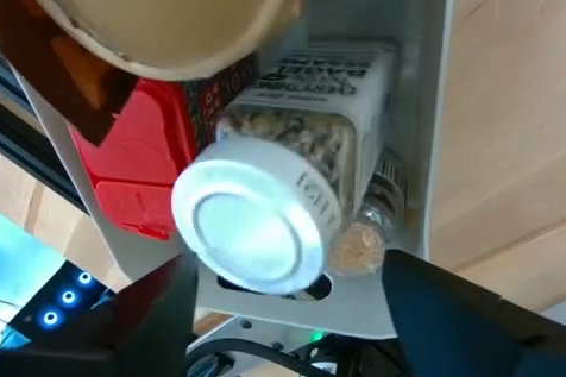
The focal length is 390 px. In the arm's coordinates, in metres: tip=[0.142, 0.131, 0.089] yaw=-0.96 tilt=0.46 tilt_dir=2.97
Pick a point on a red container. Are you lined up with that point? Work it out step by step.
Red container: at (163, 130)
Where the gripper would land: (348, 109)
Error right in the picture: about -0.049 m
Error up in the picture: about 0.024 m (measured in the arm's xy plane; from this camera angle, the point appears below the landing spot)
Picture right, in the arm's axes = (cos(yaw), sin(yaw)) = (cos(-0.96), sin(-0.96)) = (0.574, -0.819)
Picture up, in the arm's axes = (-sin(yaw), cos(yaw)) = (0.819, 0.574)
Move = error right * picture right + error up * picture up = -0.049 * (0.574, -0.819) + 0.024 * (0.819, 0.574) = (-0.008, 0.054) m
Goal = tip + move = (0.142, 0.131) + (-0.008, 0.054) = (0.134, 0.185) m
Length of the move = sqrt((-0.008)^2 + 0.054^2) = 0.055 m
Lined up (within 0.02 m)? 0.055 >= 0.02, so no
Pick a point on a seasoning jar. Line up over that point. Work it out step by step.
Seasoning jar: at (321, 134)
Where the gripper would land: (348, 109)
Error right in the picture: about 0.003 m
Error up in the picture: about 0.034 m (measured in the arm's xy plane; from this camera angle, the point appears below the landing spot)
Picture right, in the arm's axes = (cos(yaw), sin(yaw)) = (cos(-0.96), sin(-0.96)) = (0.574, -0.819)
Picture up, in the arm's axes = (-sin(yaw), cos(yaw)) = (0.819, 0.574)
Move = error right * picture right + error up * picture up = 0.003 * (0.574, -0.819) + 0.034 * (0.819, 0.574) = (0.030, 0.017) m
Goal = tip + move = (0.142, 0.131) + (0.030, 0.017) = (0.172, 0.148) m
Length of the move = sqrt(0.030^2 + 0.017^2) = 0.034 m
Lined up before the move (within 0.02 m)? 0.034 >= 0.02, so no
